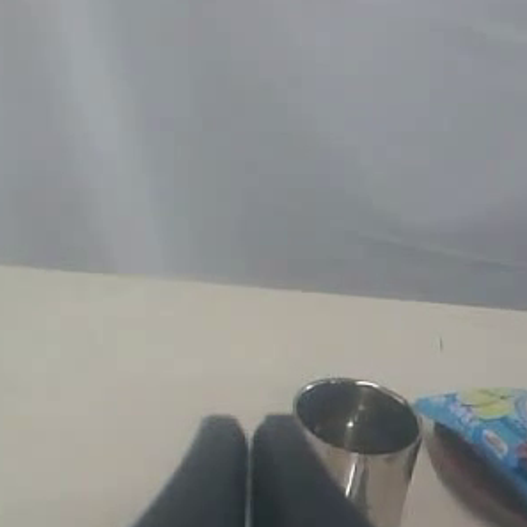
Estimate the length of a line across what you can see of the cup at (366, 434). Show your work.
Physical span ≈ 7.3 cm
Edges: (325, 378), (407, 491)
Span in pixels = √((407 − 325)² + (491 − 378)²) = 140 px
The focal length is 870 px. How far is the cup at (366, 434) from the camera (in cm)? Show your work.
Depth = focal length × physical span / span in pixels = 870 × 7.3 / 140 = 45.4 cm
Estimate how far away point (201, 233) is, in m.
1.12
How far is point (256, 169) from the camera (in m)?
1.09
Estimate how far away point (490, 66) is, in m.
1.05
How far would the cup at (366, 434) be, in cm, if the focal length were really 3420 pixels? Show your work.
Depth = focal length × physical span / span in pixels = 3420 × 7.3 / 140 = 178.3 cm
